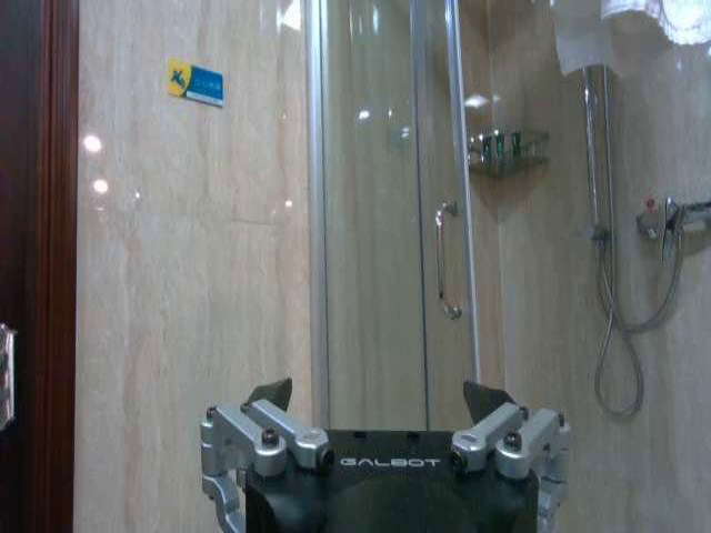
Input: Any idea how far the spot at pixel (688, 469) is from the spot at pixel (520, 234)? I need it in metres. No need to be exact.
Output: ~0.72 m
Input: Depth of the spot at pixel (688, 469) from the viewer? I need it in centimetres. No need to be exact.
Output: ~100 cm
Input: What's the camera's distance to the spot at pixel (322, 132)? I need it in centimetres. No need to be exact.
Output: ~100 cm
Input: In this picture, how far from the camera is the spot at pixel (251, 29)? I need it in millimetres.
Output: ~942 mm
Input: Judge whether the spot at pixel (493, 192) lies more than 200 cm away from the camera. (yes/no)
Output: no
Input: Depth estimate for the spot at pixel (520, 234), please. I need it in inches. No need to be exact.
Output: ~56 in
